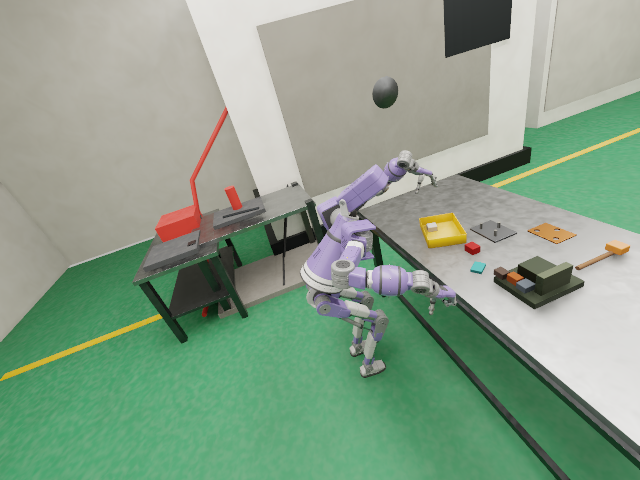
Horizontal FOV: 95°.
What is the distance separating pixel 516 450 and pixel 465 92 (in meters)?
3.483

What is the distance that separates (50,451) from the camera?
211.4 cm

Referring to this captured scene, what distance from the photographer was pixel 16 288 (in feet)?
13.296

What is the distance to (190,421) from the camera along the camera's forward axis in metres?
2.037

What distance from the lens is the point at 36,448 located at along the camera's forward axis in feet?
7.102

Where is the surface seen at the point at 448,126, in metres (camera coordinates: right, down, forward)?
(1.564, -1.381, 3.540)

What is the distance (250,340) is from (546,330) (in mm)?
2146

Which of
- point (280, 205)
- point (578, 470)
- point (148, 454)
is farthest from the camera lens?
point (280, 205)

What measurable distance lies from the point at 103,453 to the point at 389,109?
153.42 inches

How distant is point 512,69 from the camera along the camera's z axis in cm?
348.7

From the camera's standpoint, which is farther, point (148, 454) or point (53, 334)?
point (53, 334)

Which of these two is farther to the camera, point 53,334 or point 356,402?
point 53,334

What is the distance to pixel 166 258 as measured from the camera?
2.415m

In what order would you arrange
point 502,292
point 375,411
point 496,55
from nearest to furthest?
1. point 502,292
2. point 375,411
3. point 496,55

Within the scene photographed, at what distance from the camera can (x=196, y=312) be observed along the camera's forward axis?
309.5cm

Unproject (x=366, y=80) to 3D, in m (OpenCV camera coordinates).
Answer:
(0.486, -1.668, 3.042)

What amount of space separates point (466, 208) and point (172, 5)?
4.950m

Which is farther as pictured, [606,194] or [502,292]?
[606,194]

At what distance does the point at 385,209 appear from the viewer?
2.155m

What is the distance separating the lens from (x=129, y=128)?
182.26 inches

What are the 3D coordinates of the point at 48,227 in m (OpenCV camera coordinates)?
(-4.559, -0.210, 4.884)

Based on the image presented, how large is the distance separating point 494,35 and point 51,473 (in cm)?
552.4

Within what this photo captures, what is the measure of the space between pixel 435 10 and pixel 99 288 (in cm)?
540.7
